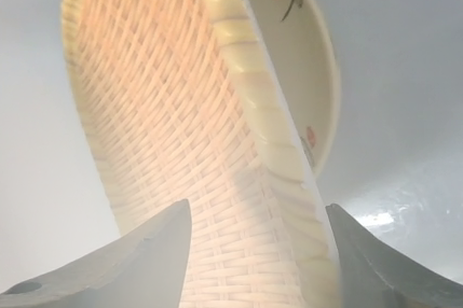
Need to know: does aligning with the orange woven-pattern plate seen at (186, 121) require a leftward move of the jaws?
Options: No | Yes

Yes

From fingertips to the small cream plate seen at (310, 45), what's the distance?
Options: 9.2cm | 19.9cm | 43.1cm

9.2cm

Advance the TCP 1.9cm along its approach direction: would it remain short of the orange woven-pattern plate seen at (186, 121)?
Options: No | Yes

Yes

